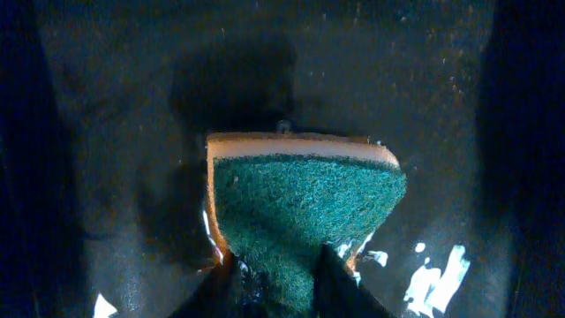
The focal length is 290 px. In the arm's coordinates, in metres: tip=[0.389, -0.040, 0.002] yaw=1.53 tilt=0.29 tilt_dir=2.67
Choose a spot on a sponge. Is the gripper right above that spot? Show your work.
Sponge: pixel (300, 199)
Spot straight below the gripper: (280, 261)
Offset right in the picture ≈ 0.004 m
Offset up in the picture ≈ 0.026 m
Picture right, in the arm's axes = (cos(yaw), sin(yaw)) = (cos(1.53), sin(1.53)) = (0.041, 0.999)
Picture up, in the arm's axes = (-sin(yaw), cos(yaw)) = (-0.999, 0.041)
Move = offset right × picture right + offset up × picture up = 0.004 × (0.041, 0.999) + 0.026 × (-0.999, 0.041) = (-0.026, 0.005) m
New position = tip + move = (0.389, -0.040) + (-0.026, 0.005) = (0.363, -0.035) m
Length of the move = √((-0.026)² + 0.005²) = 0.026 m
Lined up (within 0.02 m)? 0.026 ≥ 0.02, so no
